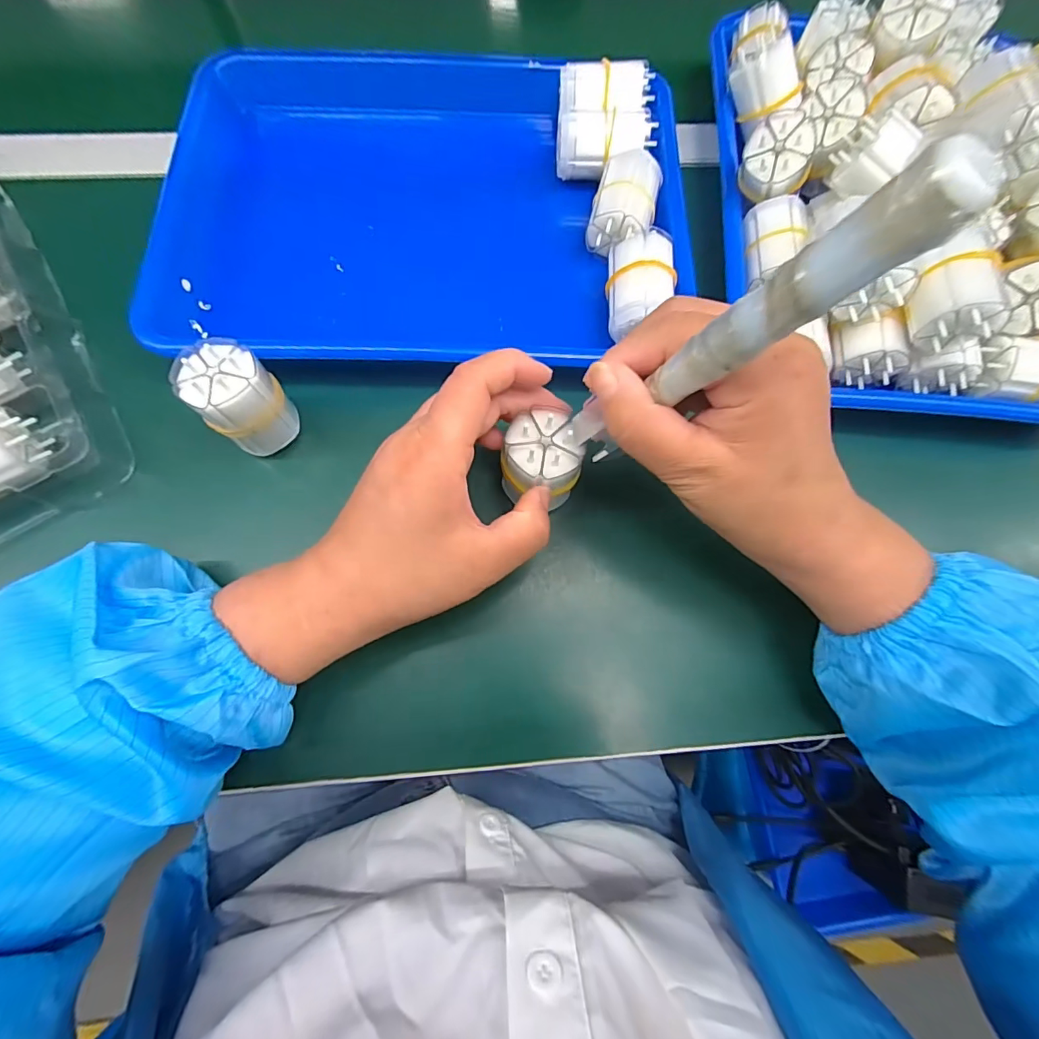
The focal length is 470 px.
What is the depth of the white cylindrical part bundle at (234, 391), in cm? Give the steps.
Opposite edges: (188, 349), (287, 447)
Actual span across the line of sight ≈ 7.5 cm
Span in pixels = sqrt((287 - 188)^2 + (447 - 349)^2) = 139 px
Distance from the camera = focal length * actual span / span in pixels = 470 * 7.5 / 139 = 25.4 cm
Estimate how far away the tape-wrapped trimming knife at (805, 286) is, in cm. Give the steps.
Opposite edges: (667, 406), (990, 145)
Actual span across the line of sight ≈ 13.7 cm
Span in pixels = sqrt((990 - 667)^2 + (406 - 145)^2) = 415 px
Distance from the camera = focal length * actual span / span in pixels = 470 * 13.7 / 415 = 15.5 cm
